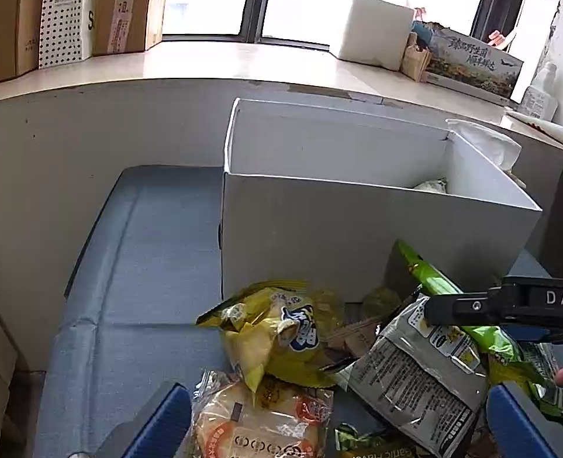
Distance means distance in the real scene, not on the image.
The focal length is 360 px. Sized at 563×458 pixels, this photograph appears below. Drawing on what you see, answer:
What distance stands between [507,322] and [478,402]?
0.060 metres

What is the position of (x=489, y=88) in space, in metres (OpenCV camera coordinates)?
(0.532, -0.401, 0.800)

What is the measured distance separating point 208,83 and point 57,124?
23.5 cm

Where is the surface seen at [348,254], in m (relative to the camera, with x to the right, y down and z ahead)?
(0.053, 0.020, 0.283)

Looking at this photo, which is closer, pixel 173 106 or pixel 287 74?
pixel 173 106

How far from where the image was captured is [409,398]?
17.6 cm

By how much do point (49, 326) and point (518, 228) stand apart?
852 millimetres

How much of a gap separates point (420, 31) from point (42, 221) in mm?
899

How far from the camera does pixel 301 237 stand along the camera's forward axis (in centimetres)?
27.0

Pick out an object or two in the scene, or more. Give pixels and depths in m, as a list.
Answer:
- grey-white packet (419, 378): 0.184 m
- yellow chip bag (279, 331): 0.202 m

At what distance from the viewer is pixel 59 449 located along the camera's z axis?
6.85 inches

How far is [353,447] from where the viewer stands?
173 millimetres

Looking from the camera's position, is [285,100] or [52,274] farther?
[52,274]

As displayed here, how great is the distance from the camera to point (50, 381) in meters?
0.218

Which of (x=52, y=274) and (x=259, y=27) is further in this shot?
(x=259, y=27)

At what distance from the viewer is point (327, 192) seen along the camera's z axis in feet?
0.816

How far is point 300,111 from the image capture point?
0.416m

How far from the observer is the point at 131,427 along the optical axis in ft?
0.259
